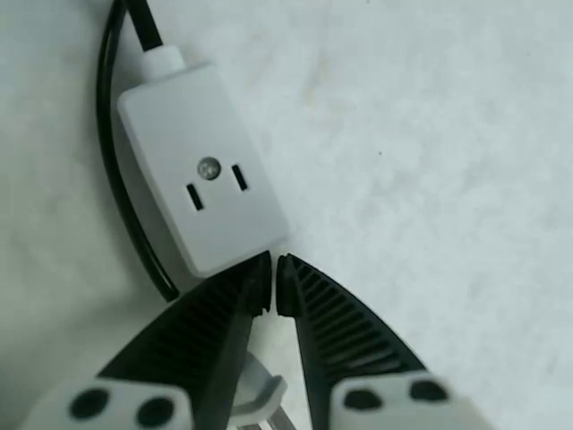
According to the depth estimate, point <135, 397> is 2.8 in from the camera.
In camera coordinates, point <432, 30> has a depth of 5.4 in.
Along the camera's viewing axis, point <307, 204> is 5.0 in out.
